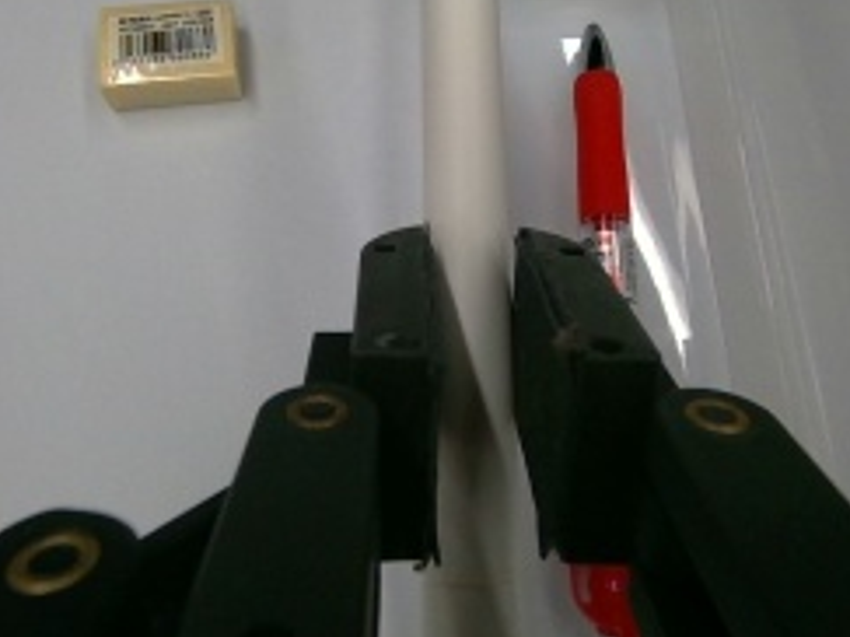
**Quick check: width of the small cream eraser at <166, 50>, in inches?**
I'd put it at 1.3 in.

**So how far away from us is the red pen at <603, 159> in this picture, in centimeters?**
It's about 17.6 cm away.

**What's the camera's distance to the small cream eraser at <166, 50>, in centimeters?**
Estimated at 18.0 cm.

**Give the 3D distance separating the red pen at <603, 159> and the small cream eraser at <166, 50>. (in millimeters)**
approx 106 mm

